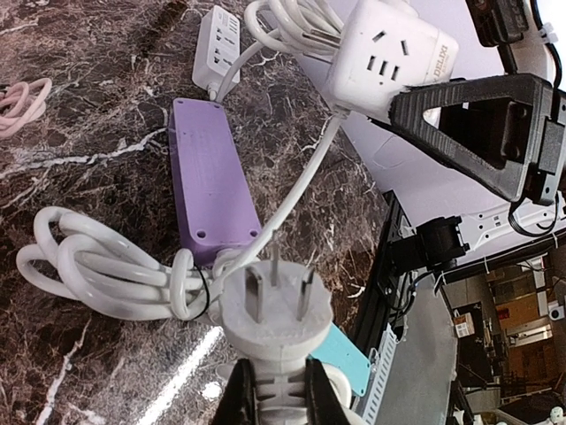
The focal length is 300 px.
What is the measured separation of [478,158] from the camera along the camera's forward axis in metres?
0.12

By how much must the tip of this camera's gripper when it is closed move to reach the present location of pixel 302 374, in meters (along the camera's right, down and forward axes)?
(0.005, -0.007, -0.013)

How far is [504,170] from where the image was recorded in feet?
0.38

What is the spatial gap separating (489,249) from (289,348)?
790 millimetres

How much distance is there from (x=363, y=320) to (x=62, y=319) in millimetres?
384

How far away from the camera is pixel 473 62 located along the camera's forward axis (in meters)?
0.47

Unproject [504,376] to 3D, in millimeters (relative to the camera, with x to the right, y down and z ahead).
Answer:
(2955, 2098, 2739)

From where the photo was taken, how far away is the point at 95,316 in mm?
174

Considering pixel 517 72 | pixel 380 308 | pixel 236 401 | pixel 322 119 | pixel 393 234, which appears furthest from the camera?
pixel 393 234

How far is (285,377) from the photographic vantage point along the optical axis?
0.258 ft

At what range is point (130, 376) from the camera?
0.573 feet

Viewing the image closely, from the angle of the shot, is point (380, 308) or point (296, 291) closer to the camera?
point (296, 291)

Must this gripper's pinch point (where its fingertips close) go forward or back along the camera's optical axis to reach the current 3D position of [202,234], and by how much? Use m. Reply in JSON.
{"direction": "forward", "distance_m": 0.100}

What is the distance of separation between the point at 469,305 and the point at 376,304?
3680 millimetres

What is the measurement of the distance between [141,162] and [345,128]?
517 millimetres

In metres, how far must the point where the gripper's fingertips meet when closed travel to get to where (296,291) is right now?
0.03

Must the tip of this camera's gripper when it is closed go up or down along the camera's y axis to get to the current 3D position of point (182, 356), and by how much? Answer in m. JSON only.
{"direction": "down", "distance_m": 0.056}

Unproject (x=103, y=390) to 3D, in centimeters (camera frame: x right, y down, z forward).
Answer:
(-11.5, 11.8, 15.7)

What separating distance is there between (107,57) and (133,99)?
0.186 feet

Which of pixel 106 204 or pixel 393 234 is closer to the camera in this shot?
pixel 106 204

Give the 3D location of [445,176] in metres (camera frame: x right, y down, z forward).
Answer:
(0.398, -0.087, 0.632)

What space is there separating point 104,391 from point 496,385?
4.04 meters

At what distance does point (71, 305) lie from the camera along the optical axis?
6.45 inches

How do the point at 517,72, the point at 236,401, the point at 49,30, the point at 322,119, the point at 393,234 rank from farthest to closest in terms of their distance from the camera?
the point at 393,234
the point at 322,119
the point at 49,30
the point at 517,72
the point at 236,401

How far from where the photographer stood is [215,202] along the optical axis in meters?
0.21

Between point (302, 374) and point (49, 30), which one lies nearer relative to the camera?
point (302, 374)

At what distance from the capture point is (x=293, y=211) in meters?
0.38
